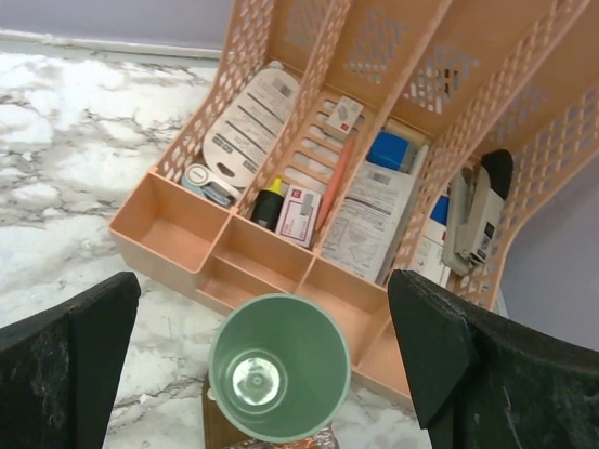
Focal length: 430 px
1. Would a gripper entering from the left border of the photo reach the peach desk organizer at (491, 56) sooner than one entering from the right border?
no
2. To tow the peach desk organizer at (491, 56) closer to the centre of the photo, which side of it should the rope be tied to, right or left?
left
